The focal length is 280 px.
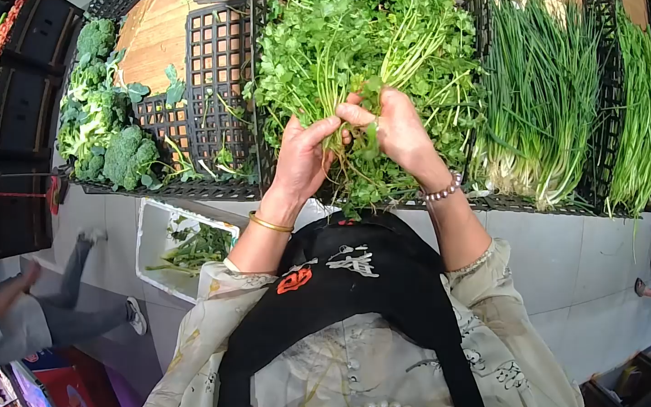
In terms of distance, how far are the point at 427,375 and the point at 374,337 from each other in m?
0.058

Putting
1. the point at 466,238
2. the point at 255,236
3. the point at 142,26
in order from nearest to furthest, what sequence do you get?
1. the point at 466,238
2. the point at 255,236
3. the point at 142,26

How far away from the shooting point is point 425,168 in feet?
0.925

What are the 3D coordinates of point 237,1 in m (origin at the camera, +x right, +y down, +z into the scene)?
(-0.169, -0.388, 0.419)

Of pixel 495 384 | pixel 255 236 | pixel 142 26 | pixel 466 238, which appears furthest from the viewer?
pixel 142 26

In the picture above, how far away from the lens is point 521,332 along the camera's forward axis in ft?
0.688

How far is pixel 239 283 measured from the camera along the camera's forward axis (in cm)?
33.3

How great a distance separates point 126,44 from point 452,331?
85.1 cm

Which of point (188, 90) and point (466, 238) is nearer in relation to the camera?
point (466, 238)

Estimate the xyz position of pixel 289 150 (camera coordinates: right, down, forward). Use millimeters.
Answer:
(-41, -61, 319)

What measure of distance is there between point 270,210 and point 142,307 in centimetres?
168.5

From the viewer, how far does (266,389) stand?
0.171 m

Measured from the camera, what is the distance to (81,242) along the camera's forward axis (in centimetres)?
119.2

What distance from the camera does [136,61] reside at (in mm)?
493

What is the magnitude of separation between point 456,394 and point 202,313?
11.63 inches

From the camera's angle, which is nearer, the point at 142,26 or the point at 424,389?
the point at 424,389

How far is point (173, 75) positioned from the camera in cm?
50.0

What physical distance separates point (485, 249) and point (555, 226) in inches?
56.49

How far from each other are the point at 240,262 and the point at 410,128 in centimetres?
26.4

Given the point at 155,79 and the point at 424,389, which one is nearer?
the point at 424,389

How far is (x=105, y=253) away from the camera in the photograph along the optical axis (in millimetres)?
1487

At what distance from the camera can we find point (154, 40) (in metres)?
0.468

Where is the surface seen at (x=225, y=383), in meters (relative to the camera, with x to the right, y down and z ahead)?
(-0.078, 0.140, 0.177)
